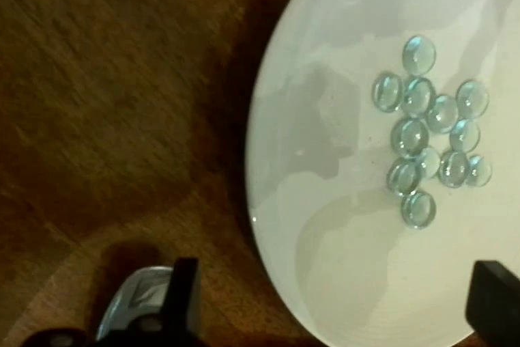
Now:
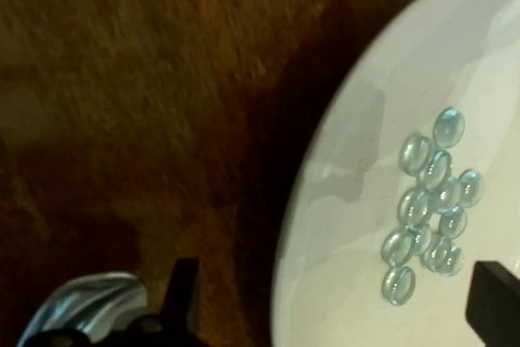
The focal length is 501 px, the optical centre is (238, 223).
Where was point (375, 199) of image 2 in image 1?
[360, 143]
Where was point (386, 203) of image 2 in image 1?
[375, 143]
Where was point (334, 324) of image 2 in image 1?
[357, 259]
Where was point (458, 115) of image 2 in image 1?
[423, 40]
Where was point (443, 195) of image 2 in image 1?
[439, 116]
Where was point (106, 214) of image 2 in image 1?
[119, 226]
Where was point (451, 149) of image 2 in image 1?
[428, 73]
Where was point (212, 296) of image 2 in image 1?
[231, 263]
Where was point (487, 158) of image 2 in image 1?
[484, 63]
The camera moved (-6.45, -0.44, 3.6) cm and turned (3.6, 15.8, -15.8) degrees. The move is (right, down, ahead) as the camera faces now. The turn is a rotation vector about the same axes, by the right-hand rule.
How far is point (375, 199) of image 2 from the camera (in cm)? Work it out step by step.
In image 1: (360, 143)
Lens distortion: small
Corrected for the turn = (360, 143) rotated by (-3.6, -15.8, 15.8) degrees = (233, 193)
Shift in x = 233 - 375 = -142 px
Pixels from centre = 233 - 238 = -5 px
Depth = (focal length * move right - pixels from centre * move ahead) / shift = (501 * (-6.45) - (-5) * 3.6) / (-142) = (-3231.45 - (-18)) / (-142) = -3213.45 / (-142) = 22.6 cm
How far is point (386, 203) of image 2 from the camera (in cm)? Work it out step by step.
In image 1: (375, 143)
Lens distortion: small
Corrected for the turn = (375, 143) rotated by (-3.6, -15.8, 15.8) degrees = (246, 197)
Shift in x = 246 - 386 = -140 px
Pixels from centre = 246 - 238 = 8 px
Depth = (focal length * move right - pixels from centre * move ahead) / shift = (501 * (-6.45) - 8 * 3.6) / (-140) = (-3231.45 - 28.8) / (-140) = -3260.25 / (-140) = 23.3 cm
